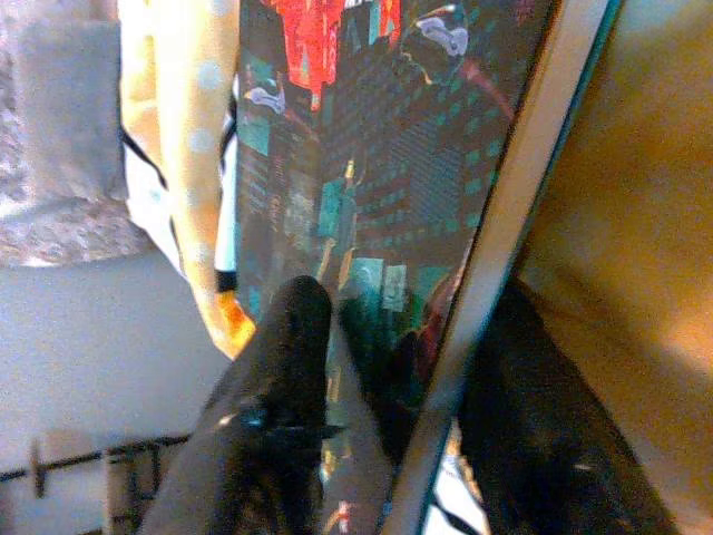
Q: Not the pixel distance, the real one: how far is the spot at pixel [334, 132] from the spot at pixel [277, 323]?
A: 61 millimeters.
Q: Not the pixel distance, the real one: how far is the spot at pixel [387, 360] from the spot at pixel [452, 295]?
A: 23 millimeters.
Q: Not the pixel distance, the real one: how far is the spot at pixel [324, 201] from the spot at pixel [299, 359]?
A: 66 millimeters.
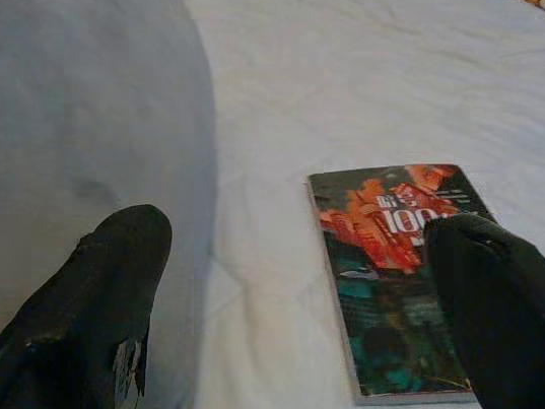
Q: Not the pixel distance, the real one: how far is the spot at pixel [416, 161] from the spot at pixel [88, 129]?
A: 333 millimeters.
Q: Not the pixel distance, the real one: how far is the spot at pixel [275, 334] from the spot at pixel [55, 140]?
A: 179 millimeters.
Q: Not the pixel distance, the real one: how far is the spot at pixel [417, 189] from the spot at pixel [447, 108]?
A: 182 millimeters.
